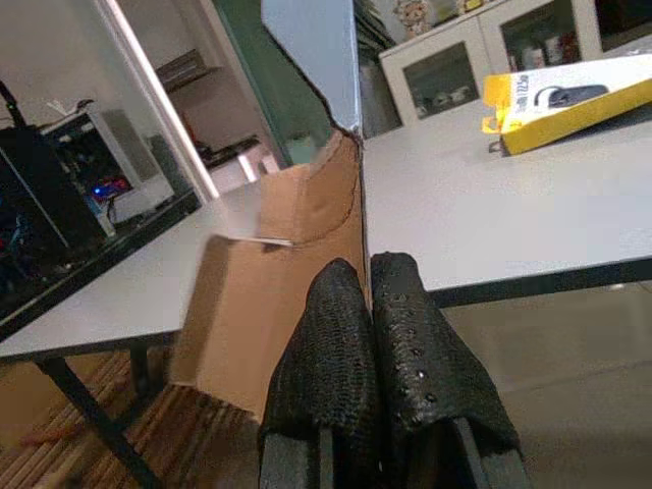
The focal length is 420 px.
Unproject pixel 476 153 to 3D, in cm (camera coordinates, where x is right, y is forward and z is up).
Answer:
(18.4, 51.4, 11.1)

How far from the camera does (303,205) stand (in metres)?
0.188

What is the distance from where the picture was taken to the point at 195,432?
1.070m

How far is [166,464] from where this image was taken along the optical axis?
0.949 meters

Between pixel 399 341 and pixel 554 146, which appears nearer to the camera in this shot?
pixel 399 341

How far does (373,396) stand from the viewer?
5.9cm

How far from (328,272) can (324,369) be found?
0.088 feet

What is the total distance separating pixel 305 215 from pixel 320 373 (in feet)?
0.423

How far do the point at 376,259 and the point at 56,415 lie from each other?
1.104 meters

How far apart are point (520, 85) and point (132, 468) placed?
889 millimetres

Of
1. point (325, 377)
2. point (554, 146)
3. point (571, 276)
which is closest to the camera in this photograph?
point (325, 377)

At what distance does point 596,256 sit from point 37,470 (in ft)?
3.303

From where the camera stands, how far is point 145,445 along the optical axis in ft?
3.136

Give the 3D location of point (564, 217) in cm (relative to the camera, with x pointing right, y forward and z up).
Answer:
(17.6, 30.5, 1.8)

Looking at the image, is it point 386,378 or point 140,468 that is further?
point 140,468

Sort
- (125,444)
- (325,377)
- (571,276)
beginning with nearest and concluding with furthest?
1. (325,377)
2. (571,276)
3. (125,444)

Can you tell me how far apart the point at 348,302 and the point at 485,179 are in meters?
0.395

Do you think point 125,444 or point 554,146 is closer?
point 554,146

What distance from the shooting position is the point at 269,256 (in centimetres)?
20.0

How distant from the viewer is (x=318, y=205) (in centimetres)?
17.6

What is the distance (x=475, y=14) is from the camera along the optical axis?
4.508 feet

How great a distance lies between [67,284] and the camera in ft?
3.629

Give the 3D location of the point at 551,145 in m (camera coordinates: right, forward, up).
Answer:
(0.234, 0.430, 0.102)
